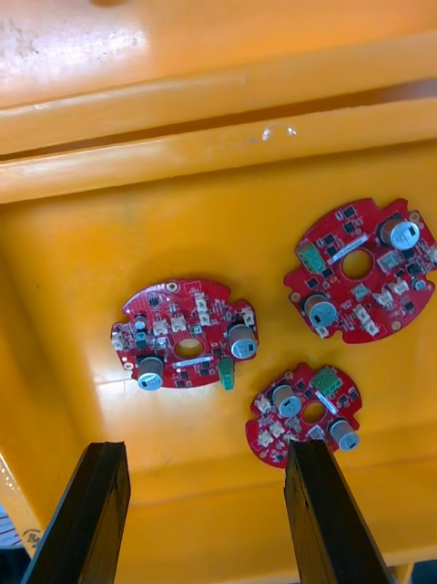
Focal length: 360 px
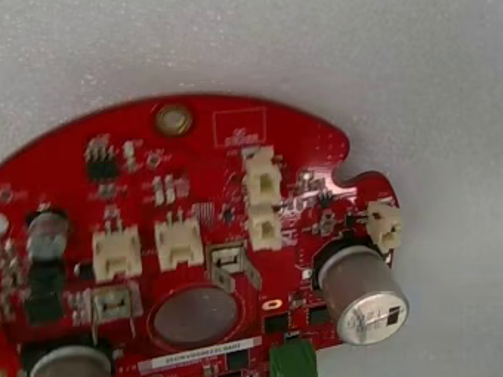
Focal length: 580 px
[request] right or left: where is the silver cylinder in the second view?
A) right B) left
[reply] A)
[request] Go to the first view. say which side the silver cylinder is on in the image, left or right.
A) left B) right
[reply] A)
